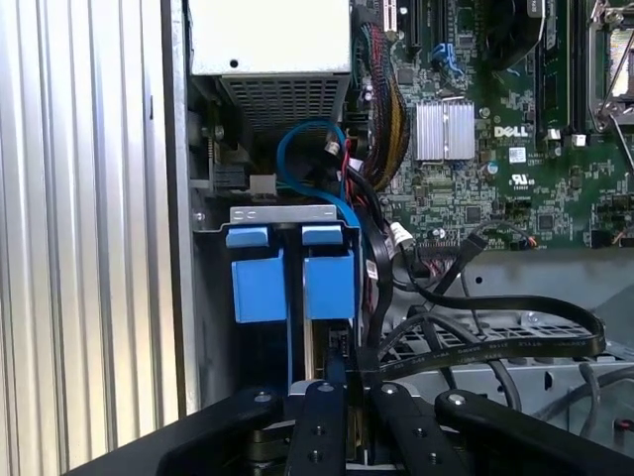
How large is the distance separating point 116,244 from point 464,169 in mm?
280

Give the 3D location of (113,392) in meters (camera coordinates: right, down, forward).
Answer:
(-0.166, 0.122, 0.316)

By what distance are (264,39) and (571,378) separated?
9.52 inches

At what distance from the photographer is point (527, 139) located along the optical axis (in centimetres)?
30.0

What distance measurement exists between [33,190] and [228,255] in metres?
0.226

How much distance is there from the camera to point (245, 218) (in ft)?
0.529

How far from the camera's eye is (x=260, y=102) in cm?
18.0

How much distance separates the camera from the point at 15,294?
30.9 centimetres

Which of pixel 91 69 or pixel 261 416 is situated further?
pixel 91 69

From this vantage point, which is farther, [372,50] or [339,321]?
[372,50]

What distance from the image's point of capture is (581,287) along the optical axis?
320 millimetres

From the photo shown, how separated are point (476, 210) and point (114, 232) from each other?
287 millimetres

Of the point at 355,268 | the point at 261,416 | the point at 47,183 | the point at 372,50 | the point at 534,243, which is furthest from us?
the point at 47,183

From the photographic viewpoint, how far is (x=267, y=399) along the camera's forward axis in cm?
10.7

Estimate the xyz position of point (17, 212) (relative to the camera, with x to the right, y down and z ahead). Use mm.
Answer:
(-239, -23, 308)

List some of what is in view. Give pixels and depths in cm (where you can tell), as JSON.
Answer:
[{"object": "green motherboard", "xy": [496, 150], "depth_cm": 30.0}, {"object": "blue wire", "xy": [302, 134]}, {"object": "disk", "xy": [261, 288], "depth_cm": 16.2}]

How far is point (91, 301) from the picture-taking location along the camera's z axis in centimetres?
31.3

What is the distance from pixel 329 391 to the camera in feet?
0.373
